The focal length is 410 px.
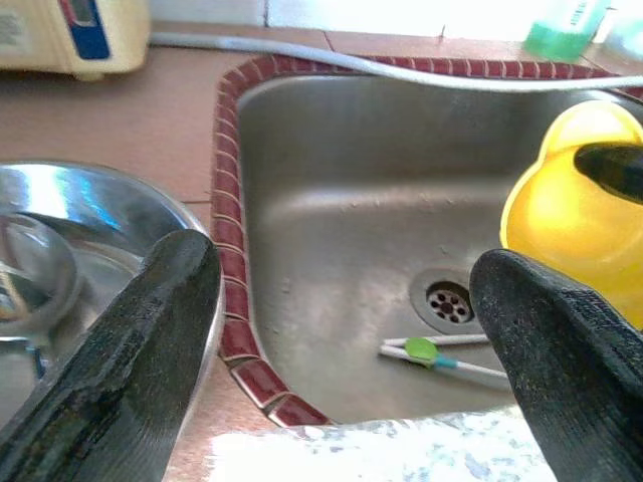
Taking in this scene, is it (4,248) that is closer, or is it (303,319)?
(4,248)

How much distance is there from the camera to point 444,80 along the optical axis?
378 millimetres

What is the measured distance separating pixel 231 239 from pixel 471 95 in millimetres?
308

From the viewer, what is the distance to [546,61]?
16.83 inches

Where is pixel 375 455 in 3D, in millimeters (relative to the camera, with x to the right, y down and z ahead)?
(13, 53, 99)

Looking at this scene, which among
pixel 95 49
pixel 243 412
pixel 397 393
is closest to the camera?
pixel 243 412

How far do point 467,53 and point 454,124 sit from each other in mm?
78

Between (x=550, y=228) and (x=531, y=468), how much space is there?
20.4cm

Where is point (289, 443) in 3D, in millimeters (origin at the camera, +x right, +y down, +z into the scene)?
(-8, 51, 100)

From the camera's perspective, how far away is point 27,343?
0.482 feet

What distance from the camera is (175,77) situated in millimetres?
306

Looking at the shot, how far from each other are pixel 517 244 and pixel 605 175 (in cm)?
6.4

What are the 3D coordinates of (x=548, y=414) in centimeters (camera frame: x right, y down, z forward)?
(4.1, 3.2, 7.3)

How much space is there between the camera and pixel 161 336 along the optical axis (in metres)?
0.067

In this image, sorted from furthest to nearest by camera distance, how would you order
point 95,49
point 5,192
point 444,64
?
point 444,64, point 95,49, point 5,192

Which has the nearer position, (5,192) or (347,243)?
(5,192)

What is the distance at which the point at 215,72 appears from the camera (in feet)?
1.055

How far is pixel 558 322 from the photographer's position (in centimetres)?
7.1

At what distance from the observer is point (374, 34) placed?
429 millimetres

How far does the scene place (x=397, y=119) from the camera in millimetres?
402

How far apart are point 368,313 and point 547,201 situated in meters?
0.181

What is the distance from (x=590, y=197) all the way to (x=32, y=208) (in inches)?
11.98
